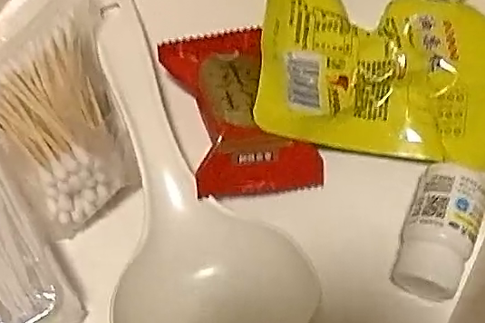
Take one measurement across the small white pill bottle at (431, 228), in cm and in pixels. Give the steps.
Physical size: about 2.8 cm
Edge pixels: (404, 219), (476, 244)
Size in pixels = sqrt((476 - 404)^2 + (244 - 219)^2) = 76 px
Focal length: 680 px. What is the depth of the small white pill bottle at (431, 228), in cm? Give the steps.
Distance from the camera = focal length * physical size / size in pixels = 680 * 2.8 / 76 = 25.1 cm
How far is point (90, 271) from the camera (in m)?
0.255
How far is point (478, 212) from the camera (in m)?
0.239
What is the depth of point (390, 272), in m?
0.250
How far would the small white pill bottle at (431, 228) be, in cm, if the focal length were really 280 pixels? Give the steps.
Distance from the camera = focal length * physical size / size in pixels = 280 * 2.8 / 76 = 10.3 cm
